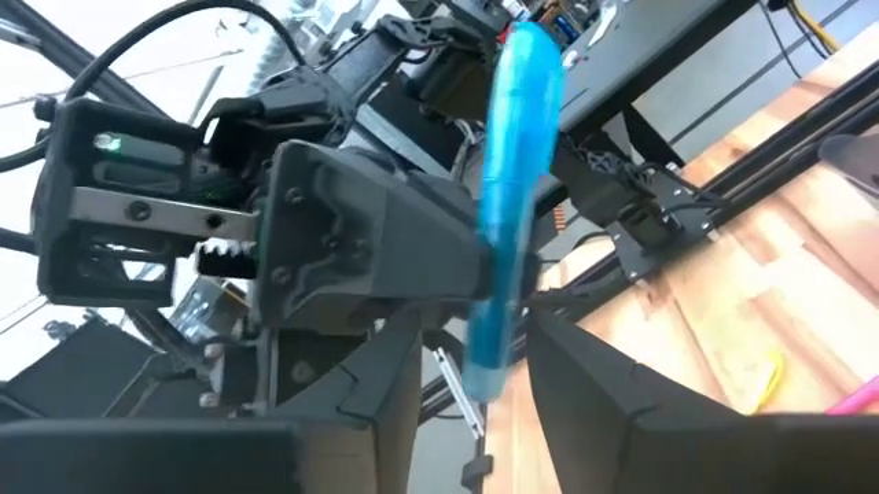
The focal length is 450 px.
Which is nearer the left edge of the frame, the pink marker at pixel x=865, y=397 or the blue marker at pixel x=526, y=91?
the blue marker
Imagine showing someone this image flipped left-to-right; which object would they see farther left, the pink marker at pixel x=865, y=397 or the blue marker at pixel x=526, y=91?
the pink marker
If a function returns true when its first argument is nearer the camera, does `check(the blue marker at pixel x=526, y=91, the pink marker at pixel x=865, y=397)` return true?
yes
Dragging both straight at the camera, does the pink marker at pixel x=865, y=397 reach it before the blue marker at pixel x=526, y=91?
no
